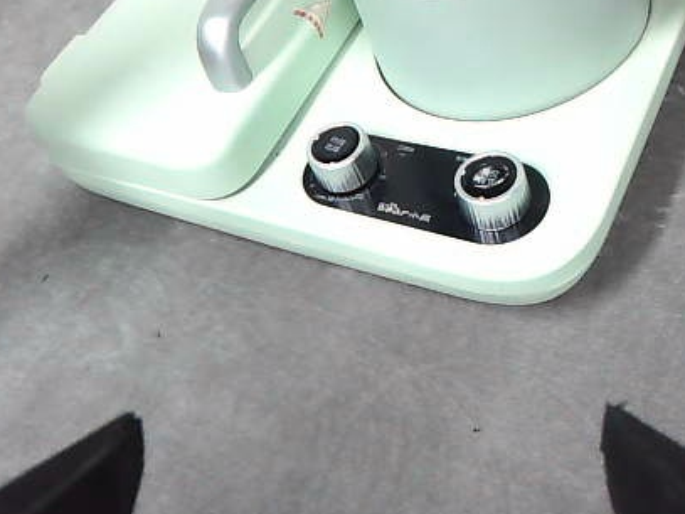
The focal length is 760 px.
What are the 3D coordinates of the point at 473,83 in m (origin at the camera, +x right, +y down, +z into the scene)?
(0.066, -0.087, 0.377)

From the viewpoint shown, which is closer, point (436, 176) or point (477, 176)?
point (477, 176)

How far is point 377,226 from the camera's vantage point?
1.250 feet

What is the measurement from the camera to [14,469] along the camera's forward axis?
17.10 inches

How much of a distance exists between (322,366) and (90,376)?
146mm

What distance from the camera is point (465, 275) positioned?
1.160 feet

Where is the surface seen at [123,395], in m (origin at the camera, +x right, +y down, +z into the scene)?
(-0.125, 0.079, 0.440)

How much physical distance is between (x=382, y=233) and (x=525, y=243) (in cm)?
7.2

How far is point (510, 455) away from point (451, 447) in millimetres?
28

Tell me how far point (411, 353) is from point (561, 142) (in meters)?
0.131

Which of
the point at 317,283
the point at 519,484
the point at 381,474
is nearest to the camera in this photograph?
the point at 519,484

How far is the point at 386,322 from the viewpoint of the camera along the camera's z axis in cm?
41.1

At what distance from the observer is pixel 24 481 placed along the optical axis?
0.100 meters

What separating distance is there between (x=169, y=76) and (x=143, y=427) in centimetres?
20.0

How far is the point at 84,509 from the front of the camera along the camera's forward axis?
103mm

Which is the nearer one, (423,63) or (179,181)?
(423,63)

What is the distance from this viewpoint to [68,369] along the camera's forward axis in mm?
463

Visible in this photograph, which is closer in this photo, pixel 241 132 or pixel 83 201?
pixel 241 132

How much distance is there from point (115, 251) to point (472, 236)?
25.8 centimetres

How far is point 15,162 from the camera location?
23.48 inches

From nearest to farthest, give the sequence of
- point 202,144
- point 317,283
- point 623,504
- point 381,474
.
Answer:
point 623,504, point 381,474, point 202,144, point 317,283

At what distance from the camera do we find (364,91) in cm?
44.0

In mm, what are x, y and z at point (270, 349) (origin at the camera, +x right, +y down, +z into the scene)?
(-40, 52, 425)
